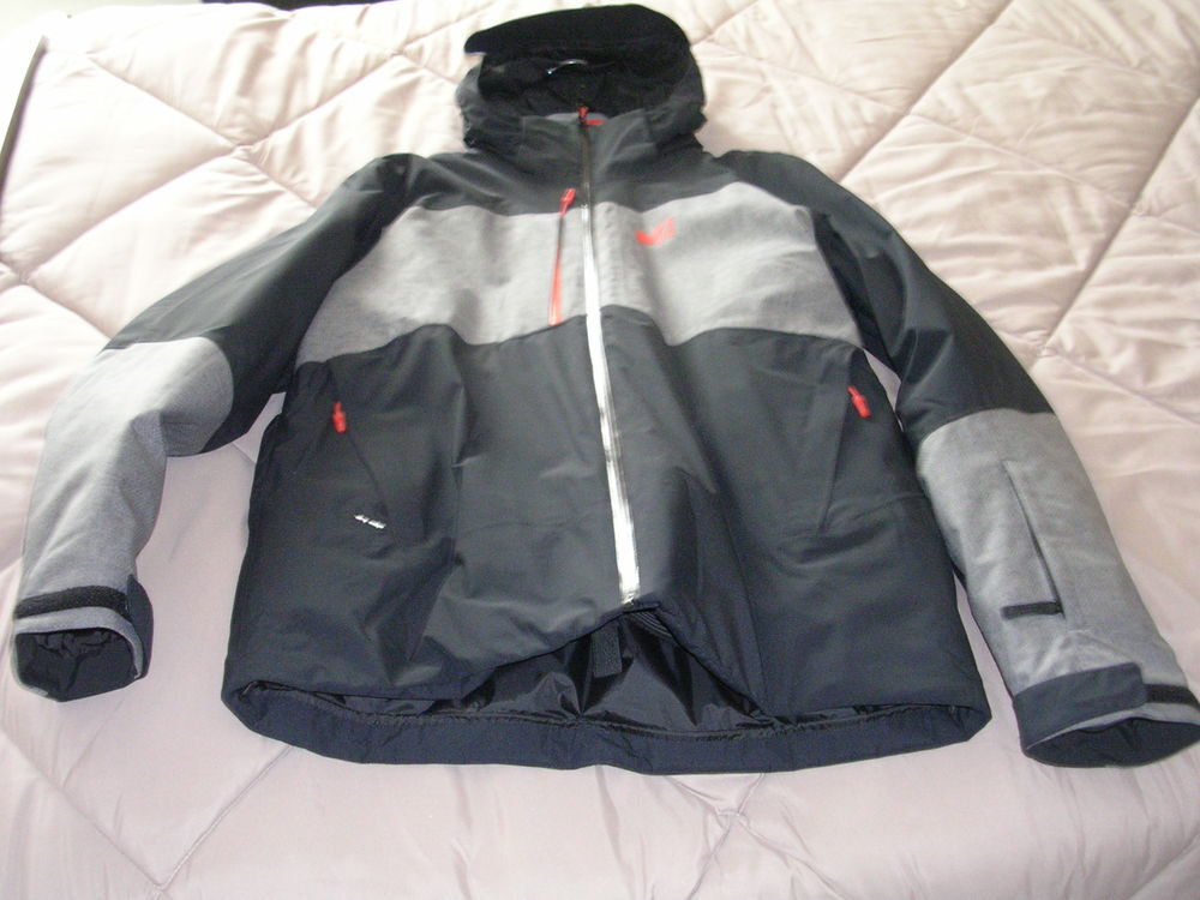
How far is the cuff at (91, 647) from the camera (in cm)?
107.5
